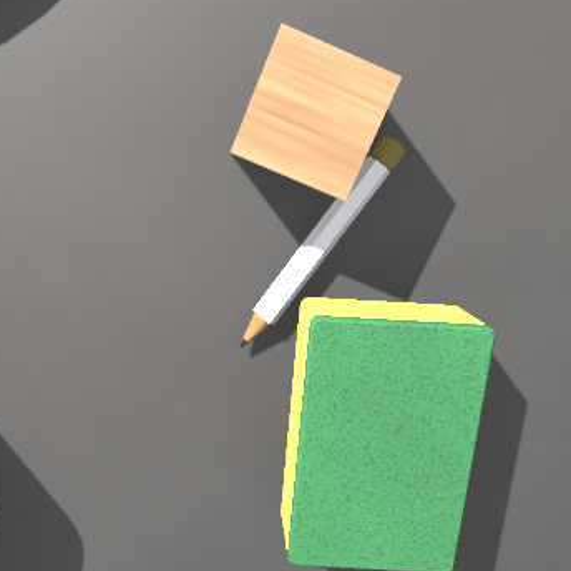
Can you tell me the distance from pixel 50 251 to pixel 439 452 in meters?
0.164

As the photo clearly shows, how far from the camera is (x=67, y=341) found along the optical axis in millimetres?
257

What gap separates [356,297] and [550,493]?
122mm

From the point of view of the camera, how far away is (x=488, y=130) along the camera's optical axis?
257 mm

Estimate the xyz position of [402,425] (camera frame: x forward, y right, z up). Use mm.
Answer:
(236, 41, -50)

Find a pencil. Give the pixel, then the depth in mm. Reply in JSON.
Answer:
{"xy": [324, 236], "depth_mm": 249}

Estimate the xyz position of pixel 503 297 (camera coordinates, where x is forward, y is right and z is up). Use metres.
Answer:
(0.269, 0.085, -0.006)

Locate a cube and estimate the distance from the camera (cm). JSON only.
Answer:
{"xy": [314, 113], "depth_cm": 21.1}

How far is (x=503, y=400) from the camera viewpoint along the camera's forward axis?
0.278m

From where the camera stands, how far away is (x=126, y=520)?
274 millimetres

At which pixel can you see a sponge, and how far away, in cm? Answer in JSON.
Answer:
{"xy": [382, 434], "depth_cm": 23.6}

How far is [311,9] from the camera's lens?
0.799ft

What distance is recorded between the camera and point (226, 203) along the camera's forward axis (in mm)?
253

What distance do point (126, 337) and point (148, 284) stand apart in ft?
0.078

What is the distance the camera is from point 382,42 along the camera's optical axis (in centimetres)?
24.8

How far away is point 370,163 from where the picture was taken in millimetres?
247
